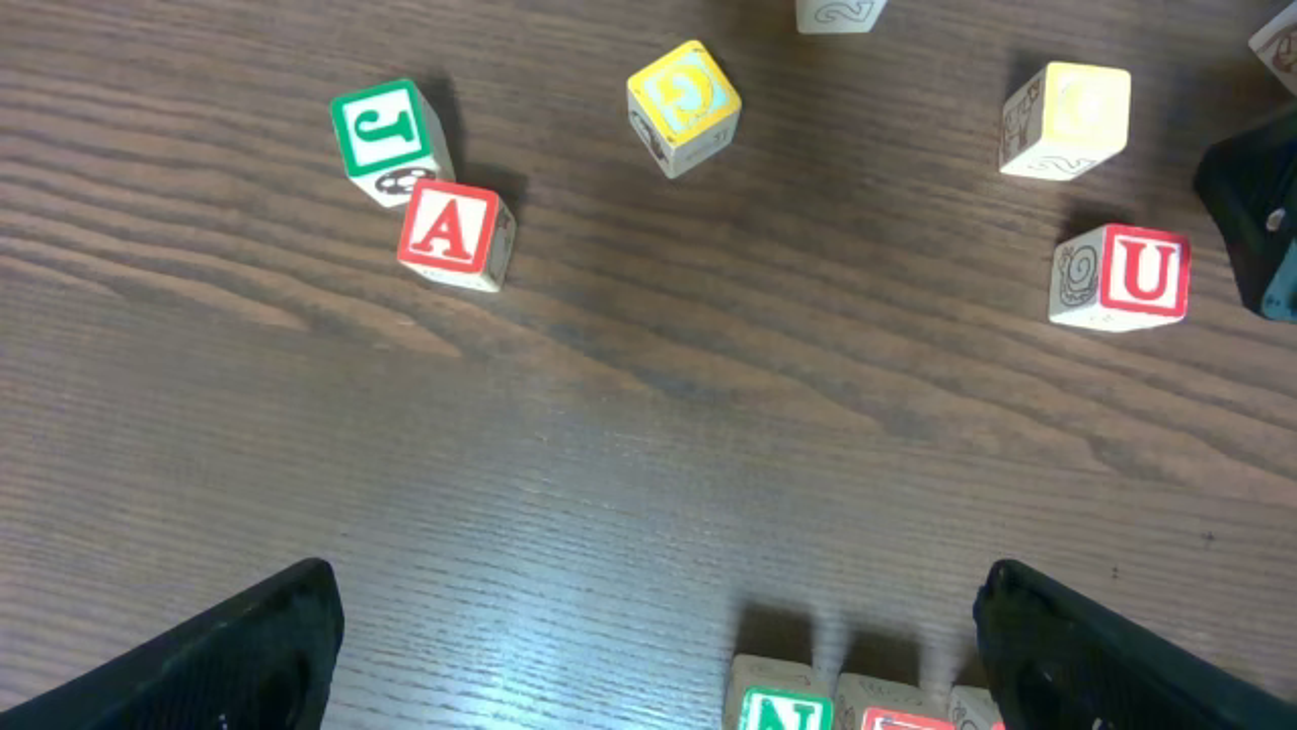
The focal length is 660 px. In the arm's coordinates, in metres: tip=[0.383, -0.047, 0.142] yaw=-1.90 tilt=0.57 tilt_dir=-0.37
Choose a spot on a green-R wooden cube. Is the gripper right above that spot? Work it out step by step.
Green-R wooden cube: at (390, 132)
Spot straight below the gripper: (640, 501)
Offset right in the picture ≈ -0.089 m
Offset up in the picture ≈ 0.127 m
Picture right, in the arm's axes = (cos(yaw), sin(yaw)) = (cos(-1.90), sin(-1.90)) = (-0.323, -0.946)
Picture up, in the arm's axes = (-sin(yaw), cos(yaw)) = (0.946, -0.323)
Move = offset right * picture right + offset up * picture up = -0.089 * (-0.323, -0.946) + 0.127 * (0.946, -0.323) = (0.149, 0.043) m
Goal = tip + move = (0.383, -0.047) + (0.149, 0.043) = (0.532, -0.004) m
Distance to move = sqrt(0.149^2 + 0.043^2) = 0.155 m
Lined up (within 0.02 m)? 0.155 >= 0.02, so no
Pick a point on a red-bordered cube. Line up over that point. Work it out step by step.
Red-bordered cube: at (456, 236)
Spot straight below the gripper: (640, 501)
Offset right in the picture ≈ -0.064 m
Offset up in the picture ≈ 0.090 m
Picture right, in the arm's axes = (cos(yaw), sin(yaw)) = (cos(-1.90), sin(-1.90)) = (-0.323, -0.946)
Picture up, in the arm's axes = (-sin(yaw), cos(yaw)) = (0.946, -0.323)
Move = offset right * picture right + offset up * picture up = -0.064 * (-0.323, -0.946) + 0.090 * (0.946, -0.323) = (0.106, 0.031) m
Goal = tip + move = (0.383, -0.047) + (0.106, 0.031) = (0.489, -0.016) m
Distance to move = sqrt(0.106^2 + 0.031^2) = 0.110 m
Lined up already (within 0.02 m)? 0.110 >= 0.02, so no
